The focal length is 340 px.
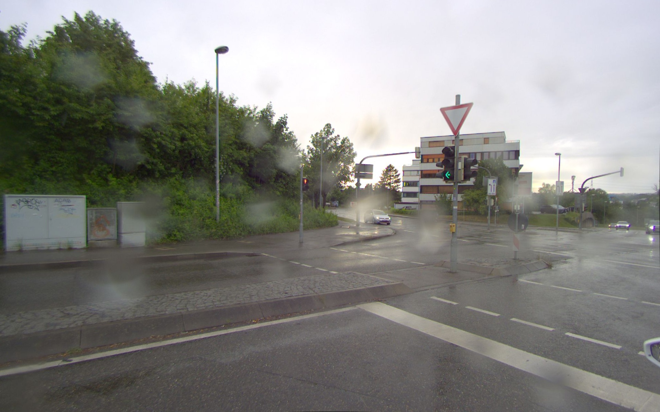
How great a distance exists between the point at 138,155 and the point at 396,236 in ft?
41.6

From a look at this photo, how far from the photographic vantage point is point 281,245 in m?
13.0

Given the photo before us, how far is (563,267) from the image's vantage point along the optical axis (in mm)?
9340

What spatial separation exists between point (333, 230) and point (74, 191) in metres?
11.7

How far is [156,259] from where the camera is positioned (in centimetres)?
928

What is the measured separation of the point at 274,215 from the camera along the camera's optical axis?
63.8 feet

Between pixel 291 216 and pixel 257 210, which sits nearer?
pixel 257 210

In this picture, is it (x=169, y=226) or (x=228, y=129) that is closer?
(x=169, y=226)

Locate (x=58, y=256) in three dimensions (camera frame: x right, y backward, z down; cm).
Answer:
(-684, -844, 115)

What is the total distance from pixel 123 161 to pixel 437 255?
14409mm

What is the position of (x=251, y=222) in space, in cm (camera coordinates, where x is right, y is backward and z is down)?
(-401, -1673, 68)

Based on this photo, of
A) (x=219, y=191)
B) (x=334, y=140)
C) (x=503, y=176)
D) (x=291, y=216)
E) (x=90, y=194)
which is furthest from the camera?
(x=503, y=176)

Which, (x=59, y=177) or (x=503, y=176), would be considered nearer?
(x=59, y=177)

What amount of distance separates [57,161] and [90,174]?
109cm

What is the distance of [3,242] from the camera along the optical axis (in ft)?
30.8

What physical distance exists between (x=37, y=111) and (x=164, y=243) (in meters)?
5.96

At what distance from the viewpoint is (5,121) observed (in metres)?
11.5

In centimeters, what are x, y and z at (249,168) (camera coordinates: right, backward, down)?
(-570, -2317, -261)

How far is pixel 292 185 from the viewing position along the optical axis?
3250 cm

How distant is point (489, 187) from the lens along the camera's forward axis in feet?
106

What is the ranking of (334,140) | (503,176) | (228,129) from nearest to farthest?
1. (228,129)
2. (334,140)
3. (503,176)

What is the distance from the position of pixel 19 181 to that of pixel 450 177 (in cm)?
1401

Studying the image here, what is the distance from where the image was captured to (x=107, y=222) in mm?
10715
